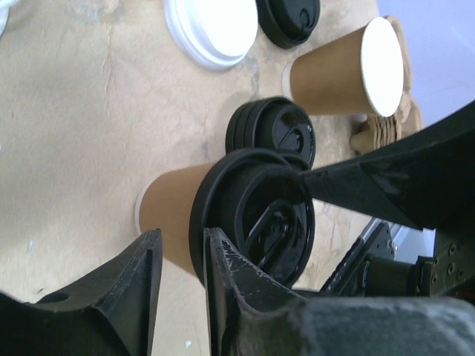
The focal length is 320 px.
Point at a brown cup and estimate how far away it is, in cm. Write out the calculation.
Pixel: (343, 79)
Endpoints: (329, 43), (365, 113)
Size in the image = √((365 − 329)² + (113 − 43)²) = 79 px
Real size ≈ 7.5 cm
Distance = focal length × real size ÷ size in the image = 320 × 7.5 ÷ 79 = 30.4 cm
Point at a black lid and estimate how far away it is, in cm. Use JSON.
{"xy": [251, 200], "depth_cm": 15.7}
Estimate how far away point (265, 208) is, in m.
0.164
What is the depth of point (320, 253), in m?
0.397
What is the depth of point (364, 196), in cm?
17.1
